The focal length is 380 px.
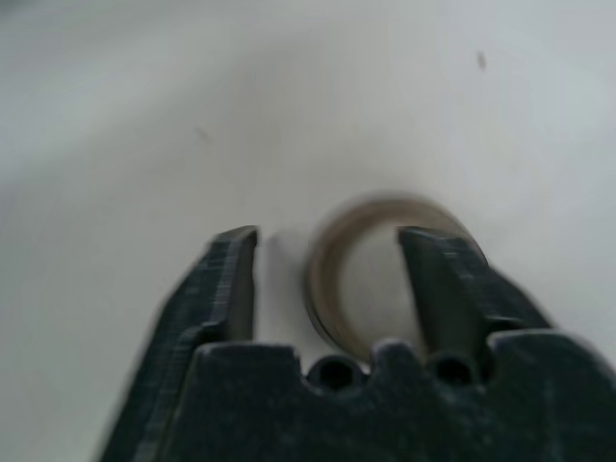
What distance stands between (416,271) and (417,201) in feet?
0.118

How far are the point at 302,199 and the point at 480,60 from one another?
0.103 meters

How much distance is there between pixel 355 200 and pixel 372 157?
0.061 feet

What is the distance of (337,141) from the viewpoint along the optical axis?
13.5 centimetres

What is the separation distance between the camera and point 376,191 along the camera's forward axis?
0.424 feet

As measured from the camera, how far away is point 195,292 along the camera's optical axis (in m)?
0.071

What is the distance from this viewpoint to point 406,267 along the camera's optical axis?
113mm

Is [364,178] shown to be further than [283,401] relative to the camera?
Yes

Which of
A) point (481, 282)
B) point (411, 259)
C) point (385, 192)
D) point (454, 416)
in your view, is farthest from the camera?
point (385, 192)

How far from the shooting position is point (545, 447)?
4.8cm

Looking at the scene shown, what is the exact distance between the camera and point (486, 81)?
0.512 feet

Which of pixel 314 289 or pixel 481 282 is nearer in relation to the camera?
pixel 481 282

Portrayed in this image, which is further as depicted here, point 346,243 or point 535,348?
point 346,243

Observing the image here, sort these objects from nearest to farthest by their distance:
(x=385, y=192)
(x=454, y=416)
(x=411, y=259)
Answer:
(x=454, y=416) < (x=411, y=259) < (x=385, y=192)

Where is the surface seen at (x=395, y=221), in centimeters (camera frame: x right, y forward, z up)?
(3.1, 12.7, 0.2)

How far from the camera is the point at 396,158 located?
13.5 cm

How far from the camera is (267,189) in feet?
0.414

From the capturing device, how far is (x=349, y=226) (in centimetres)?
12.5

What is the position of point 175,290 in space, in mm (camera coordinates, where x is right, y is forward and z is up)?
(-24, 71, -11)

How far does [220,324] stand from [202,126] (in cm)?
8.8

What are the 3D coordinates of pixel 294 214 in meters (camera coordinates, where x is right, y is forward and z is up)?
(-0.003, 0.124, 0.005)
